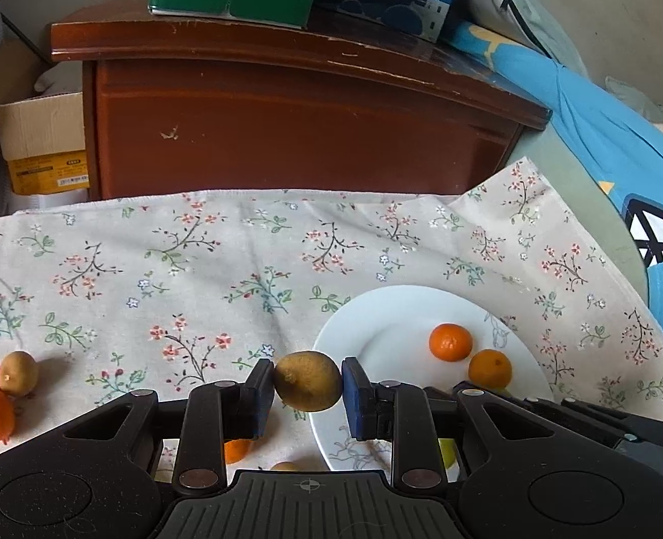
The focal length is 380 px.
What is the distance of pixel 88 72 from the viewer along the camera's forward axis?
0.708ft

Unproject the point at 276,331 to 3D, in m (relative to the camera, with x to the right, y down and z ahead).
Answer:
(-0.038, 0.043, 0.259)

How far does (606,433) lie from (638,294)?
0.761 ft

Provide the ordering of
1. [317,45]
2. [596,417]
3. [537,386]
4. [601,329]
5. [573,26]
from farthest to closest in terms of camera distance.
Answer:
[573,26], [601,329], [537,386], [317,45], [596,417]

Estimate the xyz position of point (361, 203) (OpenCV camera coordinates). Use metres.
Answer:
(0.032, -0.069, 0.395)

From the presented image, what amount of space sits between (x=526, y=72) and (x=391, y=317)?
367mm

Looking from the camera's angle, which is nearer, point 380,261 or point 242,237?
point 242,237

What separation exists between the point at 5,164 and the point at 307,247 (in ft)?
1.336

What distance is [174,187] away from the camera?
1.025 feet

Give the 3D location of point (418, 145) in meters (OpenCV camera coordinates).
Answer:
(0.089, -0.126, 0.368)

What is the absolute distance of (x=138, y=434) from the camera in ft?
0.232

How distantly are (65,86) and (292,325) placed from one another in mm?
485

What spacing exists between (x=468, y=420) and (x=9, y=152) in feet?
1.614

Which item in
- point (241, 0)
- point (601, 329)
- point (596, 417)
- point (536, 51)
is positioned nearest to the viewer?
point (596, 417)

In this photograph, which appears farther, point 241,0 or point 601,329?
point 601,329

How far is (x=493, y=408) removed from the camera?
0.283 ft

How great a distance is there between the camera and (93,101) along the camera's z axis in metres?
0.234

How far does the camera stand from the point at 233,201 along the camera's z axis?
32.9cm

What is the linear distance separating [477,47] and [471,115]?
20.1 centimetres

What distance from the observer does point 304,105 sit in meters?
0.295

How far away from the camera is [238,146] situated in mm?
306

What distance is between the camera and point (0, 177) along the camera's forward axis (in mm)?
335

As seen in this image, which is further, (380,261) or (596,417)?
(380,261)
